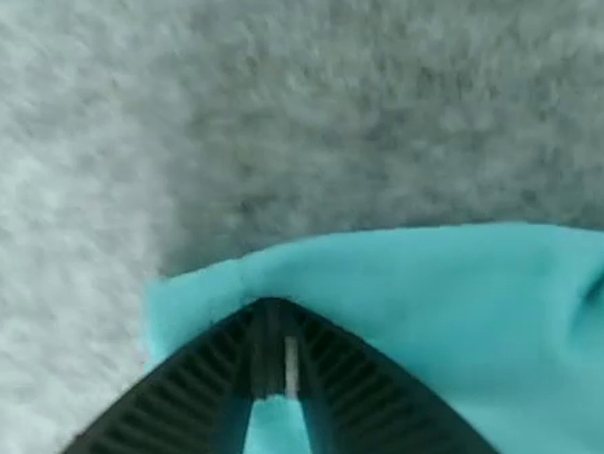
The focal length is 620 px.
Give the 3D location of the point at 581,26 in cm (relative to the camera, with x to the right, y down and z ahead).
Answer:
(4.8, -3.5, 10.6)

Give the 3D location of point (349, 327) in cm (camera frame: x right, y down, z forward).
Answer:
(0.9, 1.9, 12.1)

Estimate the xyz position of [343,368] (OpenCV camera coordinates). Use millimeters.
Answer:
(7, 24, 105)

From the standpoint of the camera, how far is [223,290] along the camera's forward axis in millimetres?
120

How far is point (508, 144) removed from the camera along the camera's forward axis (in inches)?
4.44

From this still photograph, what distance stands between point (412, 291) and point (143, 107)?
61mm

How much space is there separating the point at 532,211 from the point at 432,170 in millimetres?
21

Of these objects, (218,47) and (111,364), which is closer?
(218,47)

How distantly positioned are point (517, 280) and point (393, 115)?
3.8cm

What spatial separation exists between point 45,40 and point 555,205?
98 millimetres

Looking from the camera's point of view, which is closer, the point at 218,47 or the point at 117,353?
the point at 218,47

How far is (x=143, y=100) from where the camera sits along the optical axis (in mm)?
113

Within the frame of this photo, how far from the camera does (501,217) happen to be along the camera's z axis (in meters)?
0.116

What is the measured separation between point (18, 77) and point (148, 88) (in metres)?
0.023

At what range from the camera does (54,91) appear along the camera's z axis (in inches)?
4.45

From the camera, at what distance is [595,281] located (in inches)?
4.50

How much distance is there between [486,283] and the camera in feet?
0.377

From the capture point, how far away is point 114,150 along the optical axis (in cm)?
11.6

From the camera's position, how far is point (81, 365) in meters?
0.131
